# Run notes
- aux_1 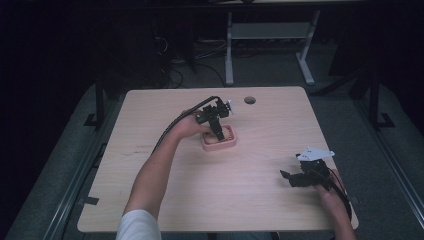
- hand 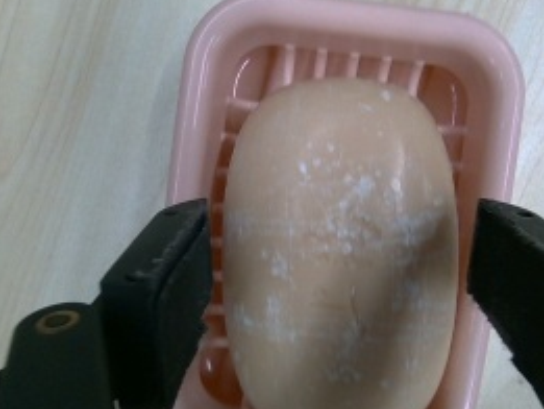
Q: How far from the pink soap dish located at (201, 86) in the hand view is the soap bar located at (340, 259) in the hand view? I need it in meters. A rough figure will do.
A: 0.06 m
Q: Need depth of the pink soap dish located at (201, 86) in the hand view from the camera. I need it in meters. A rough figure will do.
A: 0.11 m.
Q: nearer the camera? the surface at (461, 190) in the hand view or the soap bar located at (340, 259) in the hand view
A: The soap bar located at (340, 259) in the hand view sits closer.
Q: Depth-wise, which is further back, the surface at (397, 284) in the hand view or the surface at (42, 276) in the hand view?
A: That would be the surface at (42, 276) in the hand view.
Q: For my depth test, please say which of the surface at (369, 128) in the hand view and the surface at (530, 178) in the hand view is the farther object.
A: Probably the surface at (530, 178) in the hand view.
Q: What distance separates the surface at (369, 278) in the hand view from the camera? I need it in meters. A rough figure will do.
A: Depth: 0.08 m.
